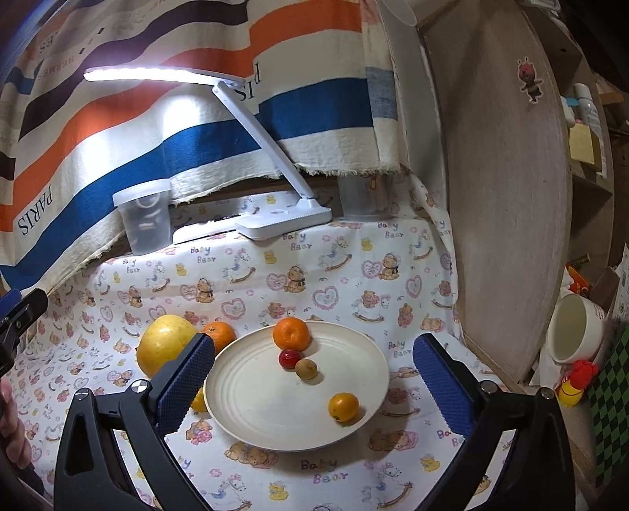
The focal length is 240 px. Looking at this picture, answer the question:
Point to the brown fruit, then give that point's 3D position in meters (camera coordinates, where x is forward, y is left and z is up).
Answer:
(306,368), at (0.240, 0.009, -0.110)

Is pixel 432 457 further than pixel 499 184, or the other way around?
pixel 499 184

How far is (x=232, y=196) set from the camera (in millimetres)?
404

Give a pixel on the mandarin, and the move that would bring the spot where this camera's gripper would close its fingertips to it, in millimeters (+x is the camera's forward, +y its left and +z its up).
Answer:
(291,333), offset (155, 29, -46)

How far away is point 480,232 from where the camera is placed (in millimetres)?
251

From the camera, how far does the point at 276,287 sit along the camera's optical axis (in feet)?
1.07

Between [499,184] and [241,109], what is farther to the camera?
[241,109]

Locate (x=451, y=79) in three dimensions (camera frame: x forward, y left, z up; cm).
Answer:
(21.5, -18.6, 25.4)

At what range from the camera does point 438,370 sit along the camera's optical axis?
78 mm

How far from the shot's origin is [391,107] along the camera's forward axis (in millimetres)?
207

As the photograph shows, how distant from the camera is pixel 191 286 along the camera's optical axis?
1.025 ft

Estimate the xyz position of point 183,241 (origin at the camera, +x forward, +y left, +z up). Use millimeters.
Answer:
(335, 203, 38)

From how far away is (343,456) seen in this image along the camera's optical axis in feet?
0.51

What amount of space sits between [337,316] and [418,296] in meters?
0.12

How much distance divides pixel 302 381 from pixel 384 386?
0.299ft

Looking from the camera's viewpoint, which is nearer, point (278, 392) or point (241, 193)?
point (278, 392)

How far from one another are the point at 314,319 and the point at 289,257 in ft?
0.31

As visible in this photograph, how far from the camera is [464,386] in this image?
0.205 ft

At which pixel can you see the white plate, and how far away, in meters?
(251, 408), 0.209 meters

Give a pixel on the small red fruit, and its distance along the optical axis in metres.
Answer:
(289, 358), 0.261 metres

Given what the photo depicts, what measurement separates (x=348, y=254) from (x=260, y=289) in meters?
0.13
